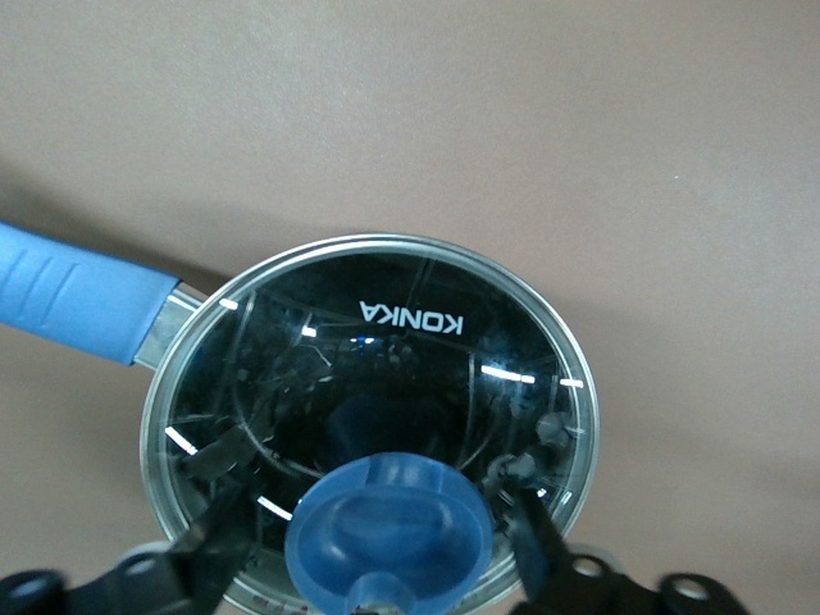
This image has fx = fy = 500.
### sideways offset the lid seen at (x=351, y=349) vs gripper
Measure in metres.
left: 0.013 m

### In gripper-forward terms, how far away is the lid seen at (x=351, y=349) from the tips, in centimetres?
2.3 cm

